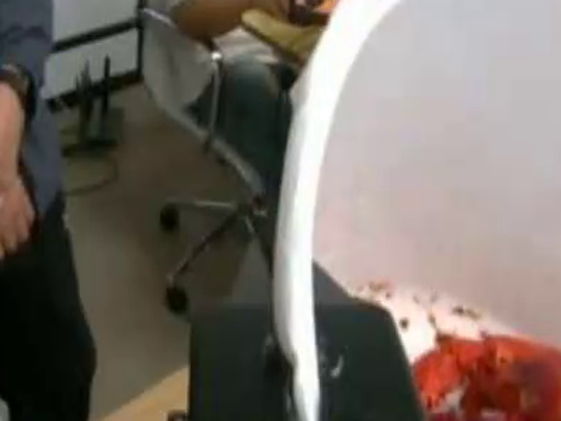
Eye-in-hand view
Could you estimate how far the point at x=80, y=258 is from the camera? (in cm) Estimated at 231.6 cm.
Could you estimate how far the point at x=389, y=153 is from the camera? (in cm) The camera is 21.6 cm from the point at x=389, y=153.
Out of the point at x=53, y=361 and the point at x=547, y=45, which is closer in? Closer: the point at x=547, y=45
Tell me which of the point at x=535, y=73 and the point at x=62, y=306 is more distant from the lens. The point at x=62, y=306 is the more distant one.
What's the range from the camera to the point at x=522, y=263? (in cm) The point at x=522, y=263 sits about 23.8 cm away.
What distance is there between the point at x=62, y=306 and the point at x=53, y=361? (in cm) That's roughly 7.3 cm.
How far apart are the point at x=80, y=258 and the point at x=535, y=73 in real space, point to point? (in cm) Roughly 224.0 cm in a straight line.
